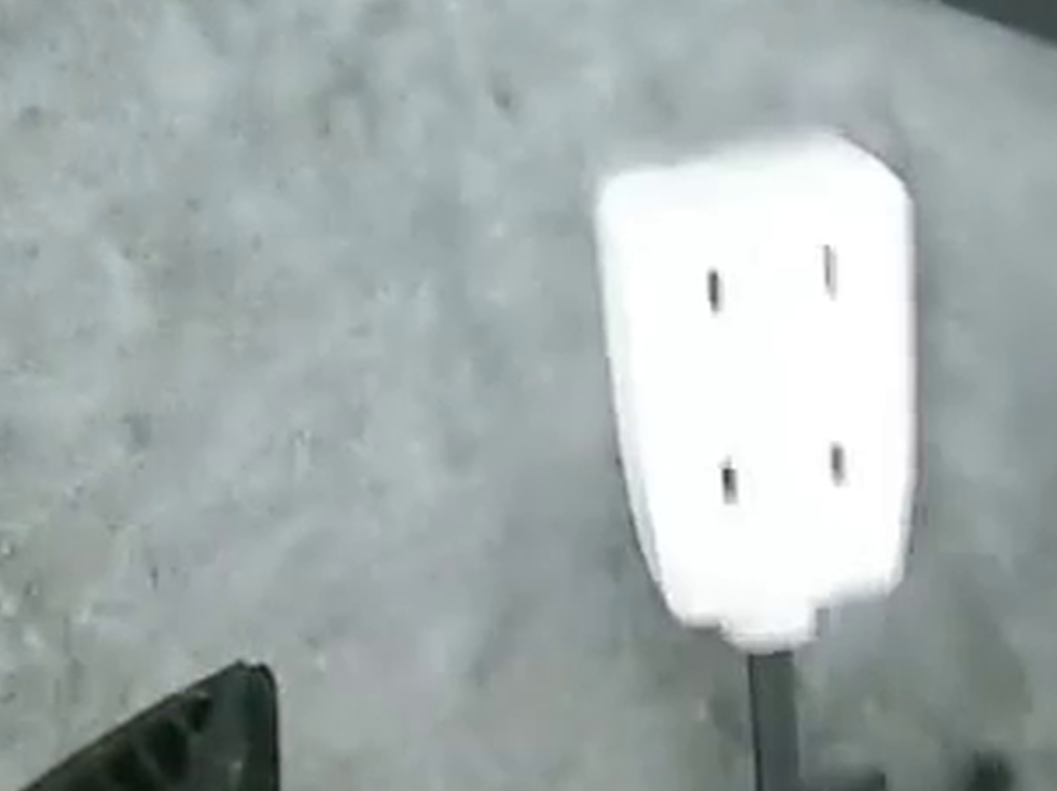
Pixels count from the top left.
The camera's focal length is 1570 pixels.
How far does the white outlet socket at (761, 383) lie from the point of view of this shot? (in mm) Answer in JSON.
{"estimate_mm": 189}
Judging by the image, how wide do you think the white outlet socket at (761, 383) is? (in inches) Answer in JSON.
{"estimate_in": 1.4}
